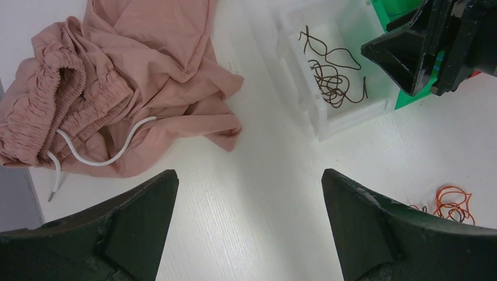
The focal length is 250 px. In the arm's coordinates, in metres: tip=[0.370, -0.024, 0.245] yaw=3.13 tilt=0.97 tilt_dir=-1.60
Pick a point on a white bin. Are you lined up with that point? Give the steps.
White bin: at (342, 20)
Spot straight below the gripper: (246, 167)
Error right in the picture ≈ 0.145 m
Error up in the picture ≈ 0.221 m
Picture right, in the arm's axes = (cos(yaw), sin(yaw)) = (cos(3.13), sin(3.13)) = (-1.000, 0.012)
Picture up, in the arm's axes = (-sin(yaw), cos(yaw)) = (-0.012, -1.000)
Move = error right × picture right + error up × picture up = 0.145 × (-1.000, 0.012) + 0.221 × (-0.012, -1.000) = (-0.148, -0.219) m
Target = tip + move = (0.370, -0.024) + (-0.148, -0.219) = (0.222, -0.243) m
Distance to move = √((-0.148)² + (-0.219)²) = 0.264 m
Lined up (within 0.02 m)? 0.264 ≥ 0.02, so no
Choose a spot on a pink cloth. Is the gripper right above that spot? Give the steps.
Pink cloth: at (123, 67)
Spot straight below the gripper: (246, 167)
Error right in the picture ≈ -0.150 m
Error up in the picture ≈ 0.122 m
Picture right, in the arm's axes = (cos(yaw), sin(yaw)) = (cos(3.13), sin(3.13)) = (-1.000, 0.012)
Picture up, in the arm's axes = (-sin(yaw), cos(yaw)) = (-0.012, -1.000)
Move = error right × picture right + error up × picture up = -0.150 × (-1.000, 0.012) + 0.122 × (-0.012, -1.000) = (0.149, -0.124) m
Target = tip + move = (0.370, -0.024) + (0.149, -0.124) = (0.519, -0.148) m
Distance to move = √(0.149² + (-0.124)²) = 0.194 m
Lined up (within 0.02 m)? 0.194 ≥ 0.02, so no
